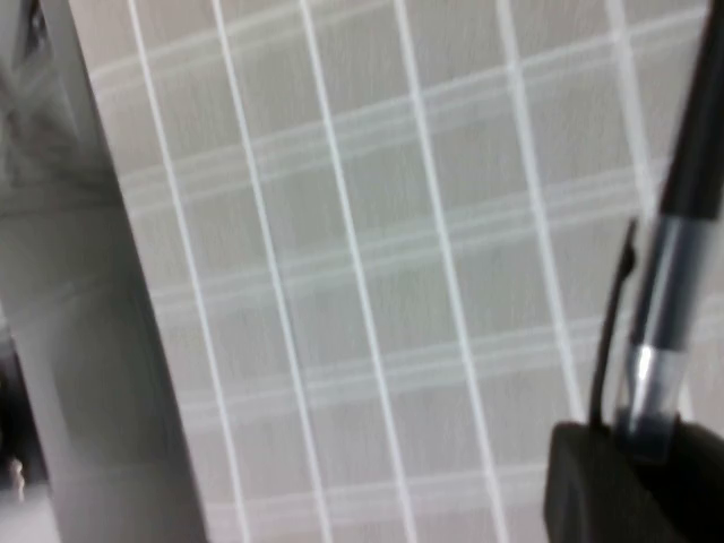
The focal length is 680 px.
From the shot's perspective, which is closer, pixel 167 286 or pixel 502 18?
pixel 502 18

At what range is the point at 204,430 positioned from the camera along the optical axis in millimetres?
329

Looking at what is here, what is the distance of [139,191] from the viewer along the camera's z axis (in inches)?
13.15

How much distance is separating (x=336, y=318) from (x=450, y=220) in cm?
6.7

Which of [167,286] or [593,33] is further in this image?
[167,286]

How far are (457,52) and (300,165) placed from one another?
0.083 metres

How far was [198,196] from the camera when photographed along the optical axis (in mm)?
325

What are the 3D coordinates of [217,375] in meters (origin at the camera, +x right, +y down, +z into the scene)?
(-0.068, 0.042, 0.326)

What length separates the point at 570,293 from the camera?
0.278m

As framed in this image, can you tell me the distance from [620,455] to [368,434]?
21.3 centimetres

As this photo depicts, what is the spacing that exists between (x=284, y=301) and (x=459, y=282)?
3.19 inches

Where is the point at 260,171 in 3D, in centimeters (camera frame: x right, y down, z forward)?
(-4.6, -5.3, 31.5)

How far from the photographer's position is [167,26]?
327 mm

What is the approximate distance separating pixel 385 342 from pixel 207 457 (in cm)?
10.5

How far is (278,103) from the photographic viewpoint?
31.1cm

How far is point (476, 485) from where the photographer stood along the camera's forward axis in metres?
0.292

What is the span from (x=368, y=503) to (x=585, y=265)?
0.140 m

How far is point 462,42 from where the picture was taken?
28.5 cm

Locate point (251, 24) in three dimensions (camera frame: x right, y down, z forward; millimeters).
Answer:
(-49, -119, 314)

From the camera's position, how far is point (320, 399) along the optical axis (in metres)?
0.312
